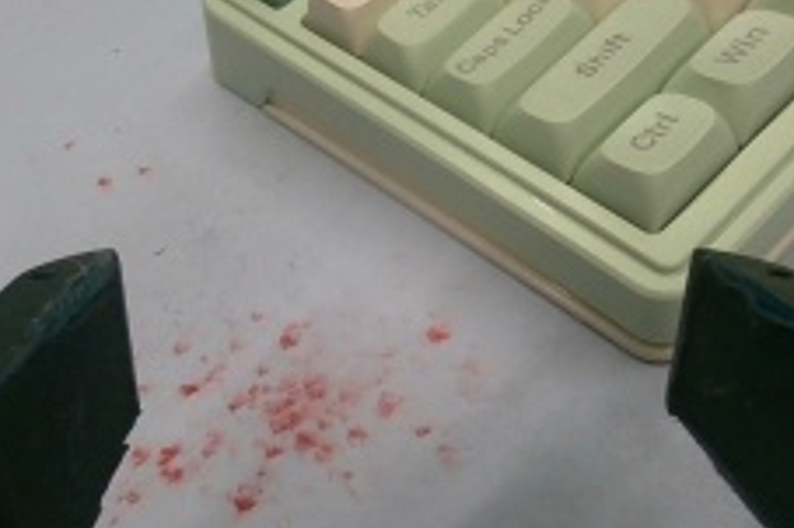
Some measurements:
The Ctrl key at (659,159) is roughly 23 mm across.
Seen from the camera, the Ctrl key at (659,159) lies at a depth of 123 mm.
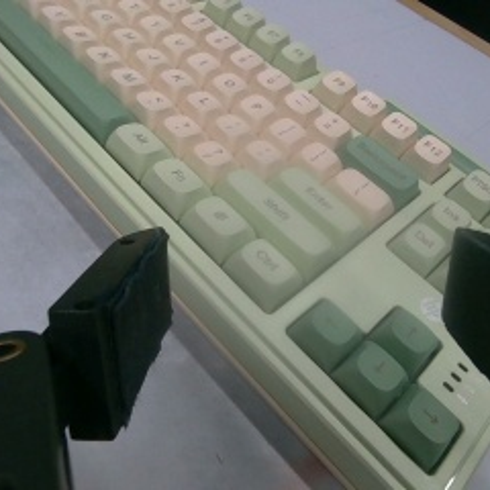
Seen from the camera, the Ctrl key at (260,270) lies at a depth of 144 mm.
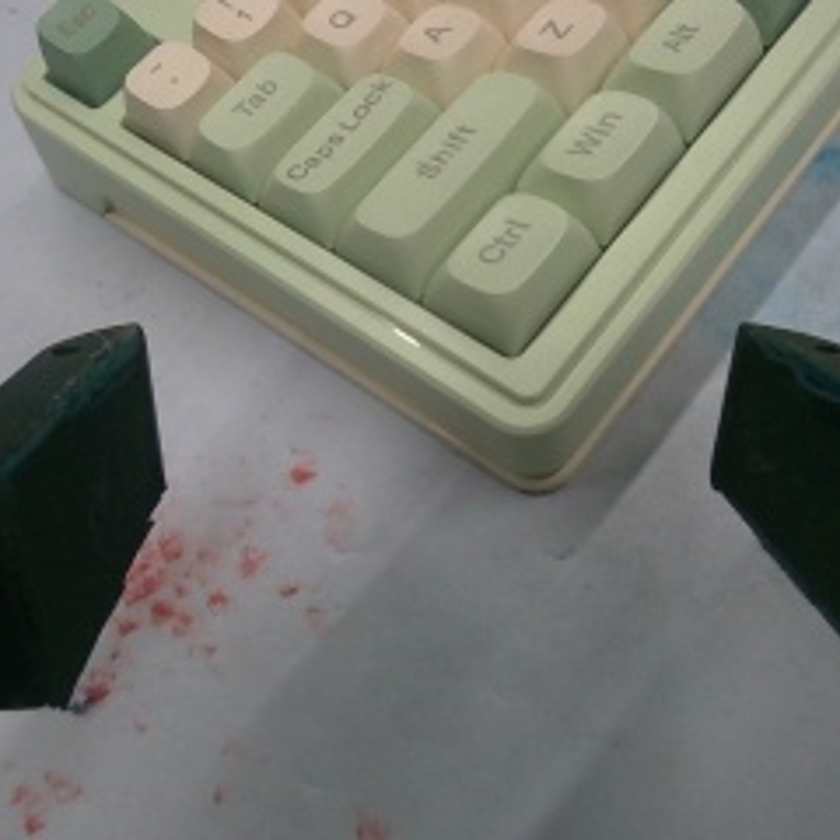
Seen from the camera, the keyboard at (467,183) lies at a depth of 118 mm.
